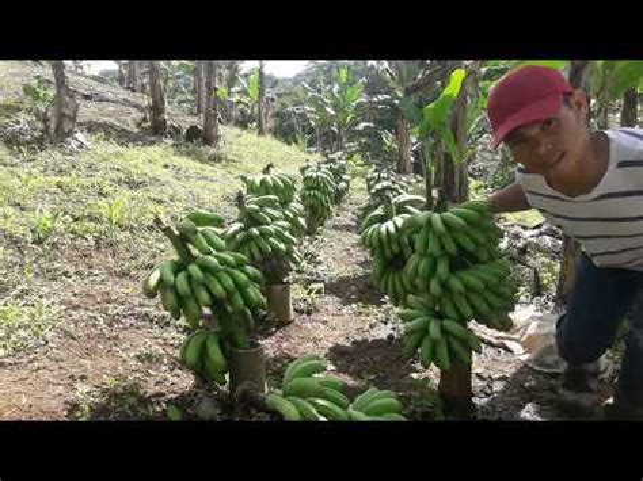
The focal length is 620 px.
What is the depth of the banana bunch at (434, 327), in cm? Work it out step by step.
Opposite edges: (398, 312), (470, 360)
Real size ≈ 27.6 cm
Size in pixels = √((470 − 398)² + (360 − 312)²) = 87 px
Depth = focal length × real size ÷ size in pixels = 620 × 27.6 ÷ 87 = 196.7 cm
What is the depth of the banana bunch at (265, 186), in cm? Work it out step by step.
Opposite edges: (240, 177), (296, 193)
Real size ≈ 31.6 cm
Size in pixels = √((296 − 240)² + (193 − 177)²) = 58 px
Depth = focal length × real size ÷ size in pixels = 620 × 31.6 ÷ 58 = 337.8 cm
